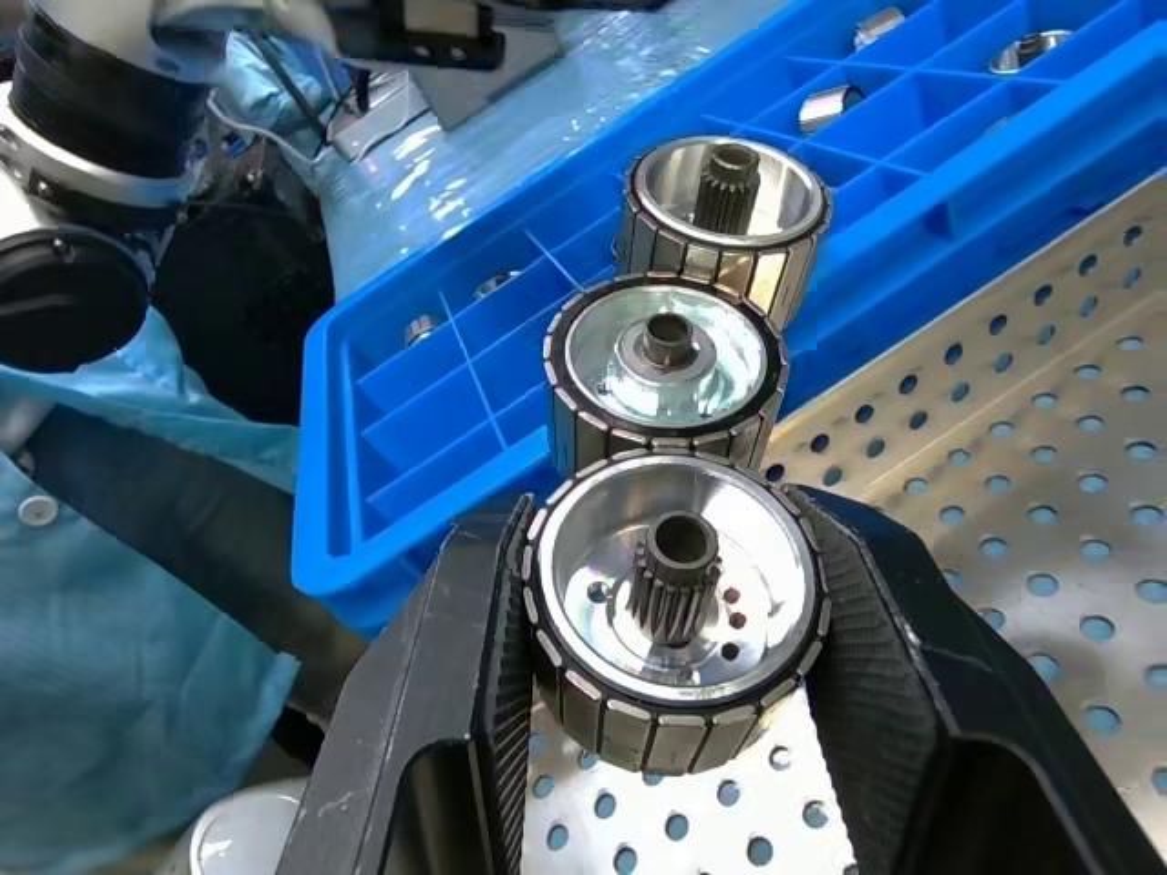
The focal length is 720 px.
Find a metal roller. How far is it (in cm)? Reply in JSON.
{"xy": [668, 624], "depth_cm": 8.1}
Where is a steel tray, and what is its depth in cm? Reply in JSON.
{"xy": [1023, 509], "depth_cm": 18.1}
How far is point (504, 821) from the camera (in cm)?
6.7
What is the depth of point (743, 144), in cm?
12.9
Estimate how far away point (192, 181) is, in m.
0.255
